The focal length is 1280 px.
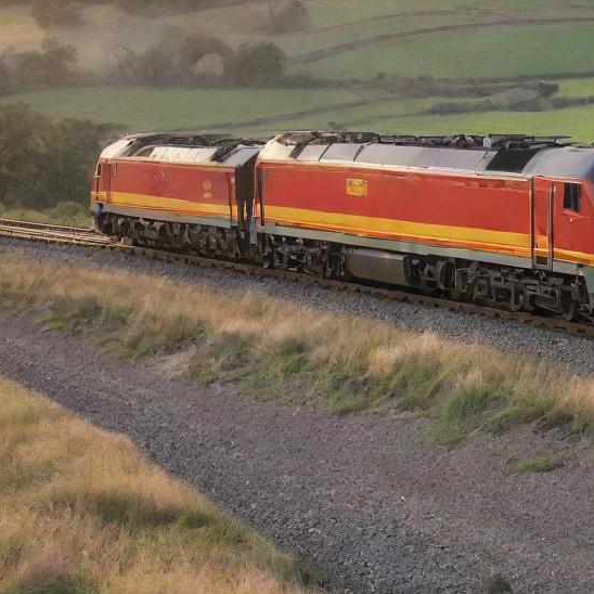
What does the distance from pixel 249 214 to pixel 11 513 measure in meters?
22.1

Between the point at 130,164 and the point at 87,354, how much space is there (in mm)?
15759

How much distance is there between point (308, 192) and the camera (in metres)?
34.9

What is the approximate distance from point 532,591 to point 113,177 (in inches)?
1379

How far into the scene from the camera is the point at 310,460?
2141cm

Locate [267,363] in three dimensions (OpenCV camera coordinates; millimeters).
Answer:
(-619, 1397, 26962)

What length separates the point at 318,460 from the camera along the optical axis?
2135 centimetres

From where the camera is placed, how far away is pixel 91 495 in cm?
1801

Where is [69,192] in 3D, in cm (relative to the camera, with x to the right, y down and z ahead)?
(-1331, -617, 7578)

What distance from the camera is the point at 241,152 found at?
4012cm

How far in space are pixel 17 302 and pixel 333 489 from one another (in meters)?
20.5

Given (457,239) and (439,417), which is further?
(457,239)

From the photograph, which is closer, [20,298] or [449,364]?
[449,364]

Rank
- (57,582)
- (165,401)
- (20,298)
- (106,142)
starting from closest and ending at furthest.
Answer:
1. (57,582)
2. (165,401)
3. (20,298)
4. (106,142)

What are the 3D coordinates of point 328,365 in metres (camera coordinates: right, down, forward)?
(0.65, 1.39, 25.80)

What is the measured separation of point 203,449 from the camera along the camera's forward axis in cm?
2285

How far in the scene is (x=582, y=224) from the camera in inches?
979

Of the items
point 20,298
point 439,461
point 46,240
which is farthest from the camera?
point 46,240

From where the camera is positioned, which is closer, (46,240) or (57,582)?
(57,582)

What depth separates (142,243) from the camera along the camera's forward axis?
47.6 metres

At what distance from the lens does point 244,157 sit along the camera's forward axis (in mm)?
39556

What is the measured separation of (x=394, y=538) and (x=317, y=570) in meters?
1.44

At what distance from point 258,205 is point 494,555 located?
22.8 metres
